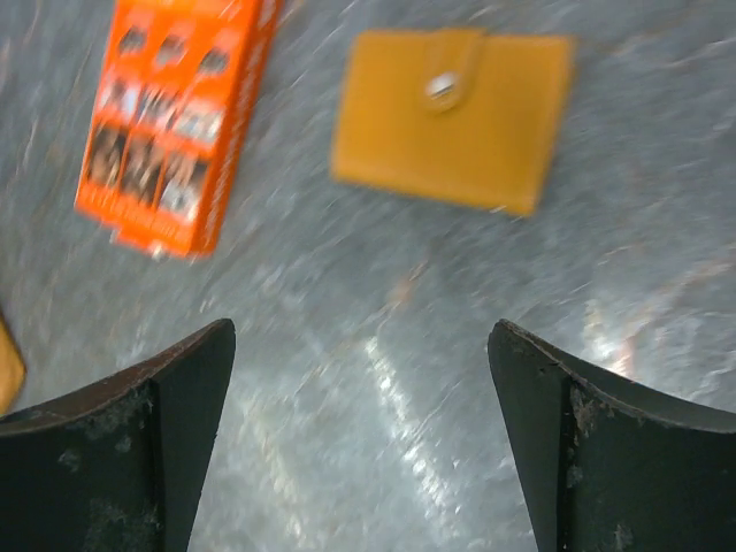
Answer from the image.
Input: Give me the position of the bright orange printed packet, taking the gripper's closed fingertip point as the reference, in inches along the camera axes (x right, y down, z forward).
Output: (-4.4, -4.3, 4.5)
